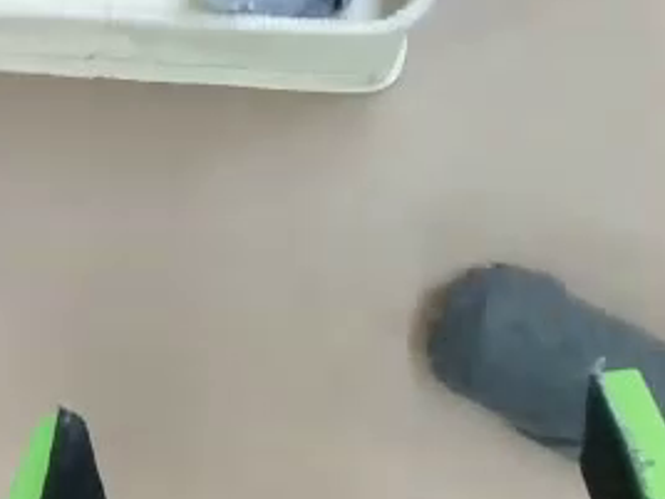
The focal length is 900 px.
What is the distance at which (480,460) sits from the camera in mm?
511

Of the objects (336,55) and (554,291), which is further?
(554,291)

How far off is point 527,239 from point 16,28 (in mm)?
301

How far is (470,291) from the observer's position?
45.2cm

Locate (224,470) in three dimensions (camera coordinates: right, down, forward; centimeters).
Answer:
(-6.0, 12.7, 50.2)

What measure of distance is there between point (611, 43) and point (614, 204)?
9.5 cm

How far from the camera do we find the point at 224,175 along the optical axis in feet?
1.634

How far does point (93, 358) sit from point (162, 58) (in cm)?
17.6

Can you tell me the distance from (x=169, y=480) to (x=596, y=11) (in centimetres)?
37.0

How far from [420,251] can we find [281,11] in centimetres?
18.5

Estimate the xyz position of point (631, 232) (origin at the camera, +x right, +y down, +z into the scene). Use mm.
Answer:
(177, -8, 514)

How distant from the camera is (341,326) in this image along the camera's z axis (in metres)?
0.504

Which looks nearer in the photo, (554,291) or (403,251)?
(554,291)

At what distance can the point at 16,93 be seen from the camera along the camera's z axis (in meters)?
0.488

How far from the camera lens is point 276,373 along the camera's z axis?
50.3cm

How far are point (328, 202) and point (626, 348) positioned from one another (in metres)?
0.182

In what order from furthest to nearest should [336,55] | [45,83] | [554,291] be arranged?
1. [45,83]
2. [554,291]
3. [336,55]

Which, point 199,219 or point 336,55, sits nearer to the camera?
point 336,55

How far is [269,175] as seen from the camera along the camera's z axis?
1.639 feet

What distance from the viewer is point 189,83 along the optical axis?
49.5 centimetres

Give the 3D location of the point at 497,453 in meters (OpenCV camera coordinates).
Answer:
(0.097, 0.119, 0.511)

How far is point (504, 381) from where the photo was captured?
44.2 centimetres

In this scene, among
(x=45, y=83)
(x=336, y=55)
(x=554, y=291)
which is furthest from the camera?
(x=45, y=83)
